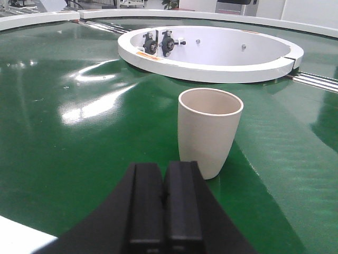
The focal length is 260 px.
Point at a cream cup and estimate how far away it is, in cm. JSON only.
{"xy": [209, 132], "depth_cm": 29.3}
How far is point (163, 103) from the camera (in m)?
0.533
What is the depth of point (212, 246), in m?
0.070
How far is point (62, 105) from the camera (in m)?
0.498
